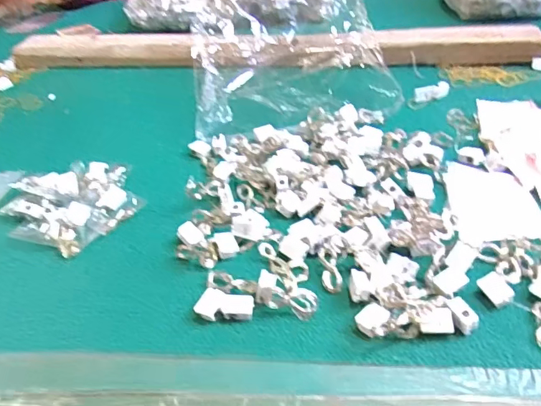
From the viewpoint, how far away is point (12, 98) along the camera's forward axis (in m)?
0.90

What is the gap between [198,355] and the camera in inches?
16.98

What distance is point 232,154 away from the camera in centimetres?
67.2

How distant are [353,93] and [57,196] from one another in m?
0.46

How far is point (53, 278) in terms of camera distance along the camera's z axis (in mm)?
516

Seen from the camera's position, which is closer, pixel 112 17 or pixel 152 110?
pixel 152 110

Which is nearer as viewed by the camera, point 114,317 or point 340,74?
point 114,317

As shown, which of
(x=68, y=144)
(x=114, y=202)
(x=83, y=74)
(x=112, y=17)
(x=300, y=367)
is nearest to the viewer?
(x=300, y=367)

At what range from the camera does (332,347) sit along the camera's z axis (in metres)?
0.42

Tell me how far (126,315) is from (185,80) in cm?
51.7

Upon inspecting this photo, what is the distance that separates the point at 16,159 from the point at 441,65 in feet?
2.32

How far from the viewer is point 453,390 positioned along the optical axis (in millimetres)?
384

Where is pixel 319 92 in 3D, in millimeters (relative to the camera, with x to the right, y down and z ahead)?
(81, -183, 802)

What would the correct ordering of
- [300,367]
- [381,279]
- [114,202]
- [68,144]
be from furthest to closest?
[68,144], [114,202], [381,279], [300,367]

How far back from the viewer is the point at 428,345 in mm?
416

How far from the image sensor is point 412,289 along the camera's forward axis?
1.492 feet

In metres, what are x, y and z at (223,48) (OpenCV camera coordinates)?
(-0.080, -0.264, 0.831)

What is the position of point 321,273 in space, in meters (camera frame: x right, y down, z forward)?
(0.051, 0.070, 0.486)

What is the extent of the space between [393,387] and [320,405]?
0.06 m

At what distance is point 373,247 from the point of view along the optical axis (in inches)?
19.25

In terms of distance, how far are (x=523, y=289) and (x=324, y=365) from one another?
7.85 inches

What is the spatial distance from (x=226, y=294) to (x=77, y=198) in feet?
0.86

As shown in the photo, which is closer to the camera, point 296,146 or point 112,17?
point 296,146
